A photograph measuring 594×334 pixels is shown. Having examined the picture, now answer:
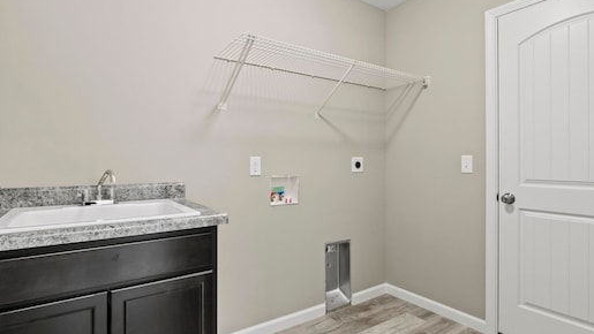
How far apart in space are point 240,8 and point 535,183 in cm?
209

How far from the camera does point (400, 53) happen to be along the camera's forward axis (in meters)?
2.70

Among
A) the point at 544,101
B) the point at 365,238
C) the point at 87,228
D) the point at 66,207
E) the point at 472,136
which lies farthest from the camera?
the point at 365,238

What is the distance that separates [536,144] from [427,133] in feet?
2.38

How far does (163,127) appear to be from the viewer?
70.2 inches

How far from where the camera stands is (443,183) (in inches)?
94.8

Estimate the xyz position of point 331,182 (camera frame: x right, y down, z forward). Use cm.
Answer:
(27, 12, 249)

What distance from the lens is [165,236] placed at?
127cm

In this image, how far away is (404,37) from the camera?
8.76 feet

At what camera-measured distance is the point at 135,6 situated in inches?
66.8

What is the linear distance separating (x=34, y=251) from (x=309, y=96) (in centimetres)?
180

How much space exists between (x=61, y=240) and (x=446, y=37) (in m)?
2.56

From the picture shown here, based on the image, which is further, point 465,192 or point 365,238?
point 365,238

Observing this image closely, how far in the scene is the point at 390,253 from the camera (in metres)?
2.80

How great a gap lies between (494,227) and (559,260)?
1.19 ft

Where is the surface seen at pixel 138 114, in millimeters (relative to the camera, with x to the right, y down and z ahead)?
(-833, -277, 1715)

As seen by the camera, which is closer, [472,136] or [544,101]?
[544,101]

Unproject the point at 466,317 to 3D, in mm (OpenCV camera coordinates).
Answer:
(1171, 1038, 2263)

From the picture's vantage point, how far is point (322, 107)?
2410 millimetres

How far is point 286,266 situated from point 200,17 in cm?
168

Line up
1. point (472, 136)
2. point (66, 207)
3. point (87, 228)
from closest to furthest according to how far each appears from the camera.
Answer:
point (87, 228) → point (66, 207) → point (472, 136)

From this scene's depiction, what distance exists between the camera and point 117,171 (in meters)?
1.66

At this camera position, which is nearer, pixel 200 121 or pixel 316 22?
pixel 200 121
